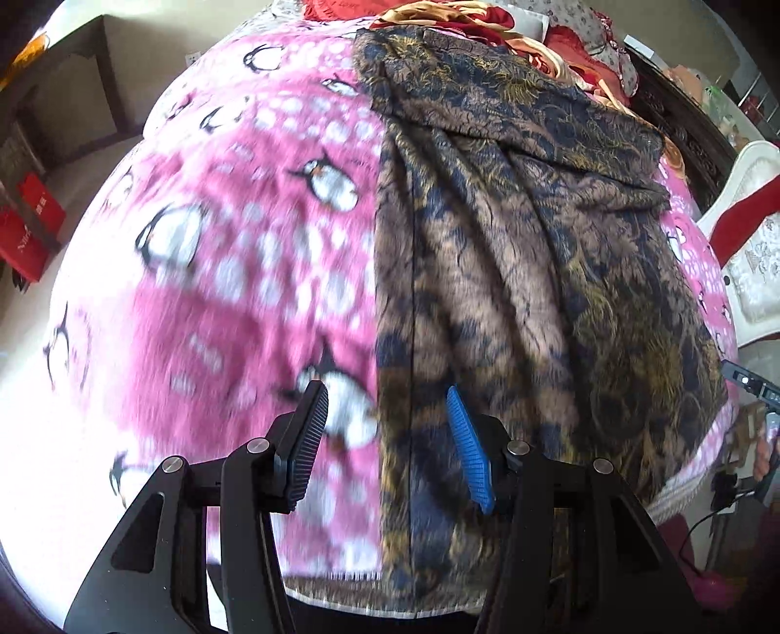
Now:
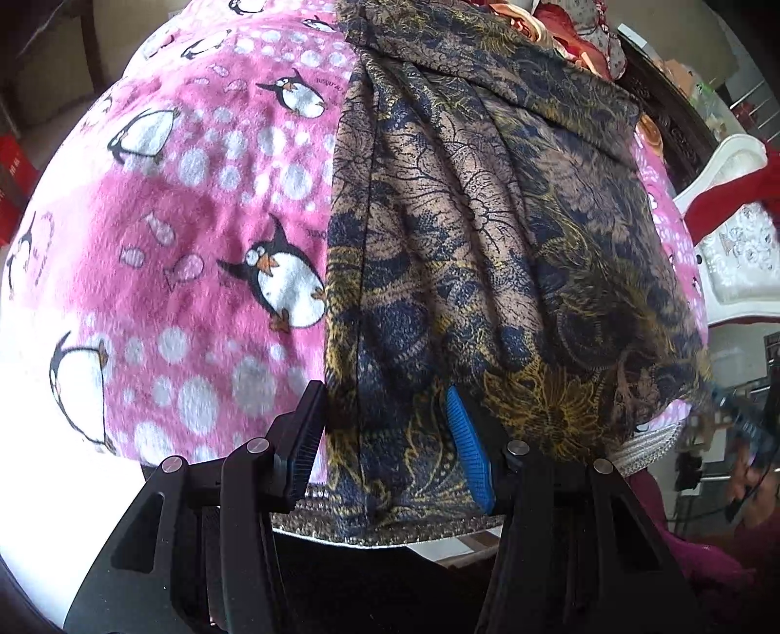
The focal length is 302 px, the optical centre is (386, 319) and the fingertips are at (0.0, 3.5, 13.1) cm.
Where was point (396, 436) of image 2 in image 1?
[443, 537]
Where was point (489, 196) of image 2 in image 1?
[529, 289]
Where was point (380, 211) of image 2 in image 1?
[425, 324]
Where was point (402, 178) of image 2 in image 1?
[444, 281]
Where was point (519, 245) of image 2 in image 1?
[558, 339]
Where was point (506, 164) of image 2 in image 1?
[543, 244]
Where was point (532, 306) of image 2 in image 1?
[569, 401]
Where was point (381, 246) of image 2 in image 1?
[429, 364]
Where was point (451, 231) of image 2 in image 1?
[493, 337]
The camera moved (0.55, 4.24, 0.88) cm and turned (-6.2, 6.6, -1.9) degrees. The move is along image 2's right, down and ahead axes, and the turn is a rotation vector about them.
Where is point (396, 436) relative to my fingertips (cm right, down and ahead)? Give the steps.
In image 1: (443, 537)
Lens distortion: too large to triangulate
Depth by eye ≈ 12.0 cm
Right of the camera ≈ 0.4 cm
Down from the camera ≈ 4.9 cm
Offset = (right, down, depth) - fingertips = (0.4, 4.9, 12.0) - (0.0, 3.5, 13.1) = (0.4, 1.4, -1.1) cm
If I closed now, would that point be between the fingertips? maybe
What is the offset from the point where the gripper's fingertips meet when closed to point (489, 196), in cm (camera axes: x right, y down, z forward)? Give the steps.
In image 1: (529, 289)
Lens distortion: too large to triangulate
Depth by eye ≈ 17.2 cm
Right of the camera ≈ 6.5 cm
Down from the camera ≈ -7.8 cm
Offset = (right, down, depth) - fingertips = (6.5, -7.8, 17.2) - (0.0, 3.5, 13.1) = (6.5, -11.3, 4.1) cm
If I closed now, would that point be between the fingertips? no
